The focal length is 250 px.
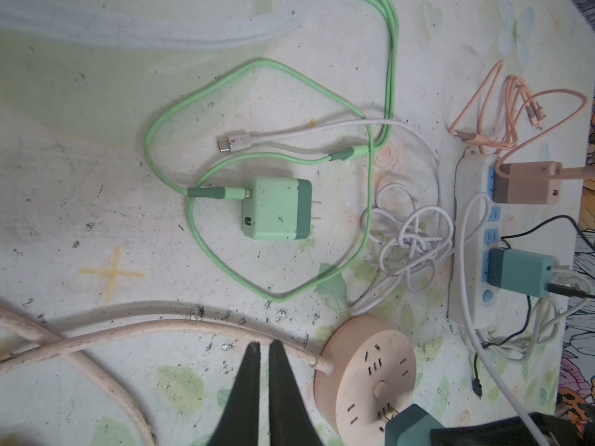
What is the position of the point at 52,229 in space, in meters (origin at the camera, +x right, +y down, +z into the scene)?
(-0.135, 0.003, 0.122)

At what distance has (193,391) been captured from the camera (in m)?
0.174

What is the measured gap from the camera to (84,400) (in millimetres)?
137

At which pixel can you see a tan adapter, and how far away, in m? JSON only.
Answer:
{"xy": [524, 185], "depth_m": 0.294}

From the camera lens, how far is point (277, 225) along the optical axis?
0.171 metres

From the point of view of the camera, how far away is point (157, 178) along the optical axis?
0.149 m

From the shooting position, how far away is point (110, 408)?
14.5cm

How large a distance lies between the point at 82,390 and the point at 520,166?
0.422m

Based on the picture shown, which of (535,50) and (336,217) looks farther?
(535,50)

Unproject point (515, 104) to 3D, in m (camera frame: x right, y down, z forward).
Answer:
(0.295, -0.153, 0.381)

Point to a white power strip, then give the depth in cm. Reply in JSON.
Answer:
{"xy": [470, 247], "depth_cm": 32.0}

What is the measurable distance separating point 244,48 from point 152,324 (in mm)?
189

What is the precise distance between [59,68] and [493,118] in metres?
0.465

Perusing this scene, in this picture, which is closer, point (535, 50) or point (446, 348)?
point (446, 348)

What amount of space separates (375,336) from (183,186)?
19.5cm

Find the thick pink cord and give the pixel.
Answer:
(149, 328)

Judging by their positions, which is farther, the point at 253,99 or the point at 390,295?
the point at 390,295

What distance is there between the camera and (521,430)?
0.677 feet

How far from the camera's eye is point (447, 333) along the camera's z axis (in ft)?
1.143

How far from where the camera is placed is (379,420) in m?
0.239

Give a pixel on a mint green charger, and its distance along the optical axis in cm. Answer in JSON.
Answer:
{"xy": [277, 212], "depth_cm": 16.9}
